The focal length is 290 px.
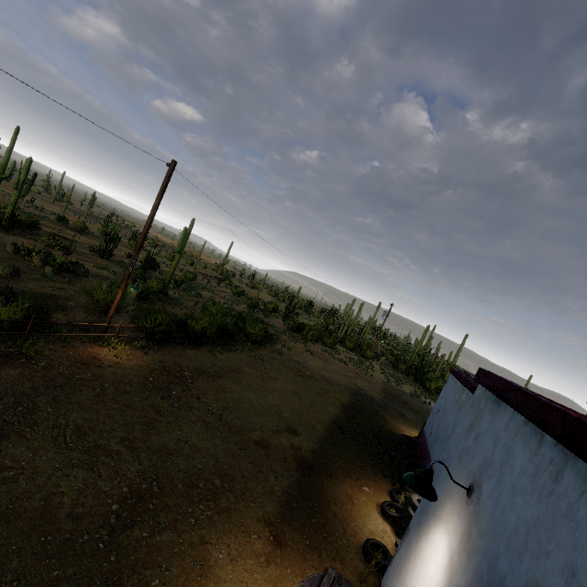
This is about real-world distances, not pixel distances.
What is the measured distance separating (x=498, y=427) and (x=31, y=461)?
7884mm

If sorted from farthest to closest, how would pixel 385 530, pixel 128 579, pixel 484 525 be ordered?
pixel 385 530 > pixel 128 579 > pixel 484 525

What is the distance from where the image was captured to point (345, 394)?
58.0 ft

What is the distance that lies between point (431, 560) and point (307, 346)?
981 inches

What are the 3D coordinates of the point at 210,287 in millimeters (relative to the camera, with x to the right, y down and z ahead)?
(-13372, -960, 47281)

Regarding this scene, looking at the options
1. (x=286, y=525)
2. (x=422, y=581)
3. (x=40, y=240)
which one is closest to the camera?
(x=422, y=581)

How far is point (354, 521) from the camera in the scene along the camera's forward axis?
7.62 metres

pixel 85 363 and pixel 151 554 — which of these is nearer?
pixel 151 554

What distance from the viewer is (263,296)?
7125 centimetres

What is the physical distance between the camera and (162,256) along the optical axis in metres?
63.9

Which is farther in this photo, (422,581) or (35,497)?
(35,497)

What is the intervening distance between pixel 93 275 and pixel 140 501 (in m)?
21.4

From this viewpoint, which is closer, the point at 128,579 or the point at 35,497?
the point at 128,579

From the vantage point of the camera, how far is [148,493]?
5.86 meters

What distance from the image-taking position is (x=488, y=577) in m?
2.67

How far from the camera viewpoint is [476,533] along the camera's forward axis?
317 cm

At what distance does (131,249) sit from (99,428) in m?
52.6

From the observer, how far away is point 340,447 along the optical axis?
36.6 ft

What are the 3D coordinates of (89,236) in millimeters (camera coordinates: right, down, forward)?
(-31767, -8923, 45688)

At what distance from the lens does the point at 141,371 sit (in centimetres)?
1041

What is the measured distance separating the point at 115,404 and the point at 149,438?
166cm

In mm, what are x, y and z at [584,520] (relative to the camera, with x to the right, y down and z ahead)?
(1992, 1553, 2008)

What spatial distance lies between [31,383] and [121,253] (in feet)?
133
